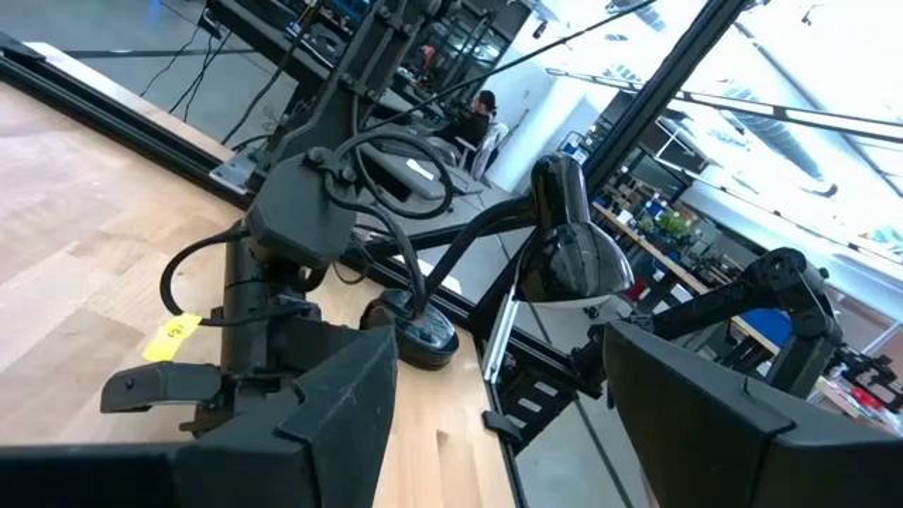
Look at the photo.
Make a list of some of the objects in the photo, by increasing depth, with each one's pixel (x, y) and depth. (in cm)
wooden workbench: [89, 226], 41.3 cm
black desk lamp: [570, 261], 46.8 cm

